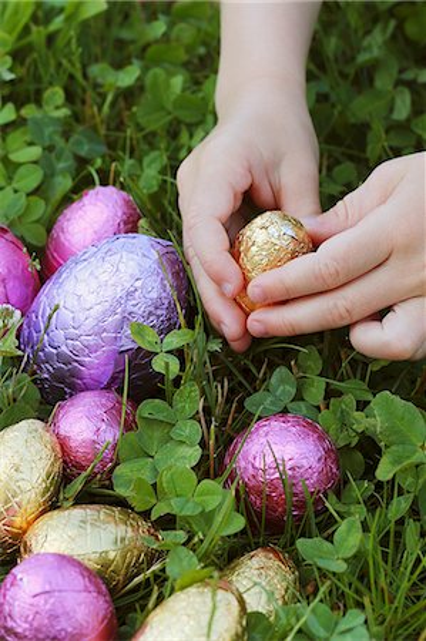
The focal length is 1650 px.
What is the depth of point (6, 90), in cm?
82.7
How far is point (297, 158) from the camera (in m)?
0.702
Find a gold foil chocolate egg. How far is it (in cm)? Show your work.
Position in the image: (96, 540)
Opposite edges: (30, 527), (154, 551)
Size in pixels = √((154 - 30)² + (551 - 527)²) = 126 px
Real size ≈ 4.4 cm
Distance from the camera = focal length · real size / size in pixels = 1650 · 4.4 / 126 = 57.6 cm
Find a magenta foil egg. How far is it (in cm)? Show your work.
Position in the image: (104, 316)
Opposite edges: (40, 388), (171, 244)
Size in pixels = √((171 - 40)² + (388 - 244)²) = 195 px
Real size ≈ 7.6 cm
Distance from the camera = focal length · real size / size in pixels = 1650 · 7.6 / 195 = 64.3 cm
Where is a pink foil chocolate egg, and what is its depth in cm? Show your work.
Position in the image: (281, 463)
Opposite edges: (228, 483), (334, 446)
Size in pixels = √((334 - 228)² + (483 - 446)²) = 112 px
Real size ≈ 4.1 cm
Distance from the camera = focal length · real size / size in pixels = 1650 · 4.1 / 112 = 60.4 cm
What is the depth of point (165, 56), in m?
0.866
